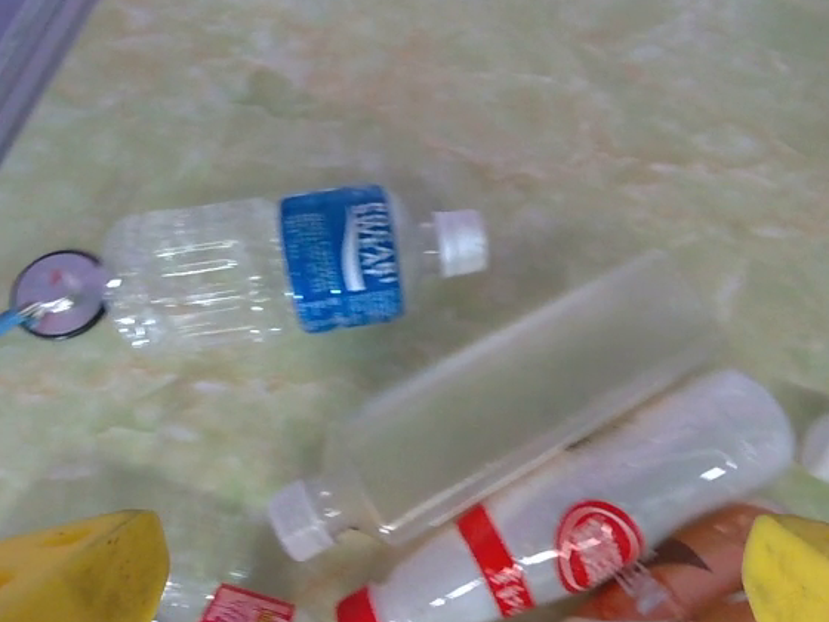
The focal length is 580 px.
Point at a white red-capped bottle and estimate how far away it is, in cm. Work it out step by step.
Location: (566, 539)
Edges: (532, 475), (597, 584)
Size in the image = sqrt((597 - 532)^2 + (584 - 475)^2) = 127 px
True size: about 5.0 cm
Depth = focal length * true size / size in the image = 580 * 5.0 / 127 = 22.8 cm
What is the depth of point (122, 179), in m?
0.305
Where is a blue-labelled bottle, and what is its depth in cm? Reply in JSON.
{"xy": [270, 265], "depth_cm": 23.8}
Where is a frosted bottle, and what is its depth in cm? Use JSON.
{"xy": [521, 399], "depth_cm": 24.2}
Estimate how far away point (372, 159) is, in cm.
32.2
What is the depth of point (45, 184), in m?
0.301
